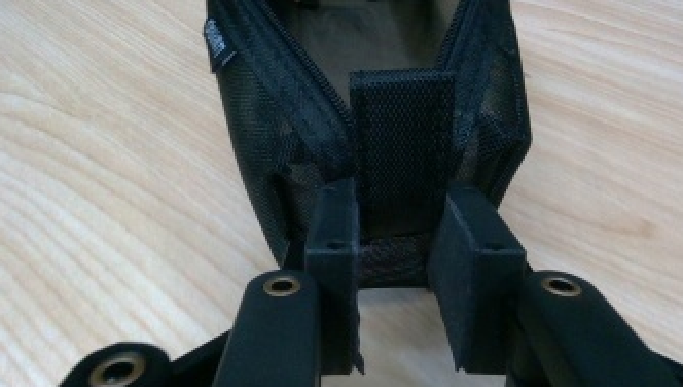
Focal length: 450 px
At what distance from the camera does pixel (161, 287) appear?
6.0 in.
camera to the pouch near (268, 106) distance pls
3.8 in.
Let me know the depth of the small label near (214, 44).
4.2 in.
